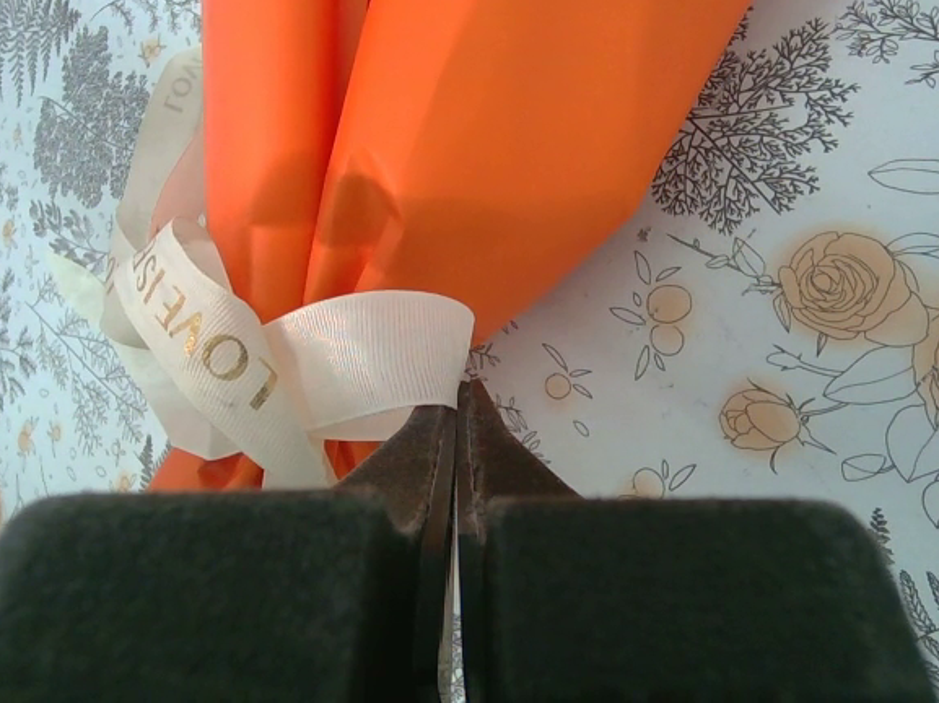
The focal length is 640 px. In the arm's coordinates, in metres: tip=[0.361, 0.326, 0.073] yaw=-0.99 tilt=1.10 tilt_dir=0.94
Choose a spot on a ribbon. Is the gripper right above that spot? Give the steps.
Ribbon: pixel (370, 362)
Where the gripper would land: (459, 392)
Offset right in the picture: about -0.003 m
Offset up in the picture: about 0.007 m
Picture right, in the arm's axes = (cos(yaw), sin(yaw)) = (cos(-0.99), sin(-0.99)) = (0.549, -0.836)
Picture up, in the arm's axes = (-sin(yaw), cos(yaw)) = (0.836, 0.549)
Move = offset right * picture right + offset up * picture up = -0.003 * (0.549, -0.836) + 0.007 * (0.836, 0.549) = (0.004, 0.006) m
New position = tip + move = (0.361, 0.326) + (0.004, 0.006) = (0.365, 0.332) m
Length of the move = sqrt(0.004^2 + 0.006^2) = 0.007 m
Lined up (within 0.02 m)? 0.007 < 0.02, so yes
